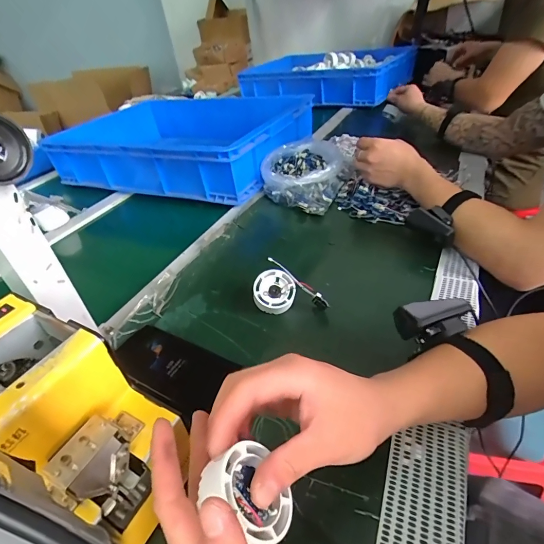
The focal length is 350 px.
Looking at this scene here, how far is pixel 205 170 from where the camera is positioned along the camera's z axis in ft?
2.25

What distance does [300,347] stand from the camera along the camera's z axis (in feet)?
1.44

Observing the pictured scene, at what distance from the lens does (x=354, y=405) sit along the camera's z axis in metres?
0.23

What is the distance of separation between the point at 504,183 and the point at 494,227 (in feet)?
2.44

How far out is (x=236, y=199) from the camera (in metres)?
0.70

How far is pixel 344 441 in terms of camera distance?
22.2 centimetres

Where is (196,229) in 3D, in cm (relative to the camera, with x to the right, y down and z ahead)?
(-18.0, -10.2, 82.3)

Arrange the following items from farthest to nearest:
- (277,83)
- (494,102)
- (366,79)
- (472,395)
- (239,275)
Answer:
(277,83) → (366,79) → (494,102) → (239,275) → (472,395)

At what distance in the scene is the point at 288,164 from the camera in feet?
2.58

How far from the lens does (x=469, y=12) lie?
4.427ft

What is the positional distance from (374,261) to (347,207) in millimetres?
164

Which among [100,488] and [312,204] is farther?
[312,204]

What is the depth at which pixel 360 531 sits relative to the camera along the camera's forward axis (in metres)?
0.26

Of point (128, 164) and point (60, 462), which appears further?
point (128, 164)

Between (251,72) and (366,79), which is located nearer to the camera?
(366,79)

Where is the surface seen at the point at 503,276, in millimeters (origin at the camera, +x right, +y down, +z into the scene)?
(317, 6, 476)

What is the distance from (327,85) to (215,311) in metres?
1.07

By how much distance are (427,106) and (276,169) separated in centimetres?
47.0

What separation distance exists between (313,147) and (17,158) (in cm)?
65.8

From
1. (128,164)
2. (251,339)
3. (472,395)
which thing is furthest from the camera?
(128,164)

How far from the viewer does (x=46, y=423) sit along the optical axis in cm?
23.2

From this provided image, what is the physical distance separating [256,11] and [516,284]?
82.35 inches

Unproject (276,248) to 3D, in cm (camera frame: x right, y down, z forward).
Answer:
(0.8, -4.1, 59.6)
